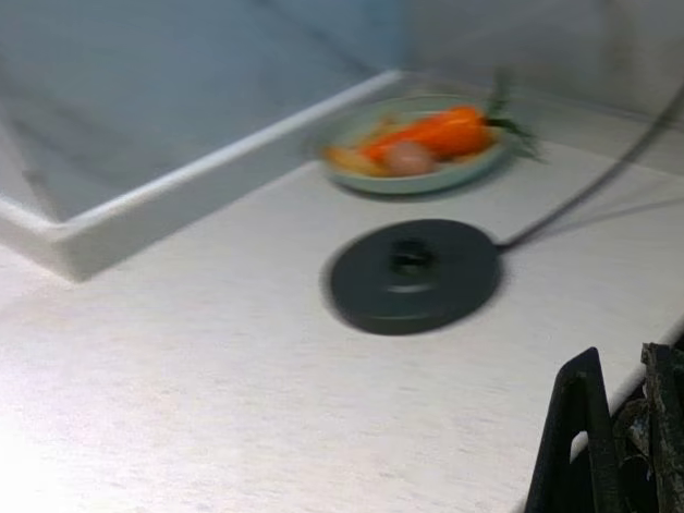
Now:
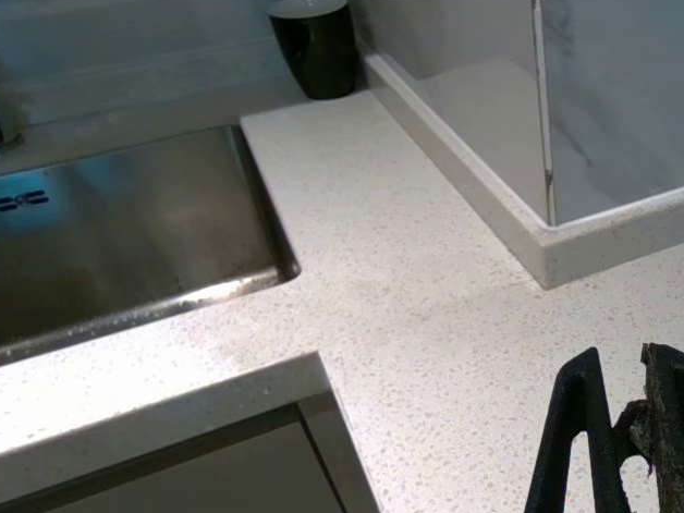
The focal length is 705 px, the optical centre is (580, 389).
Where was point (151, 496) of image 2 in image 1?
hidden
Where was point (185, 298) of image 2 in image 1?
hidden
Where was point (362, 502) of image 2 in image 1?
hidden
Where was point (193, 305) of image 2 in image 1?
hidden
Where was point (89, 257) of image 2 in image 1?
hidden
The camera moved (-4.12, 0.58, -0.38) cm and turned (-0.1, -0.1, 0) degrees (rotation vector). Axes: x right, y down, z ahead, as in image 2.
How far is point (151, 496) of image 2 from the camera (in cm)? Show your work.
Same point in image 1: hidden, so can't triangulate
Estimated depth ≈ 53.9 cm
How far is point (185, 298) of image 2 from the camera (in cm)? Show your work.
Same point in image 1: hidden, so can't triangulate
Estimated depth ≈ 91.5 cm
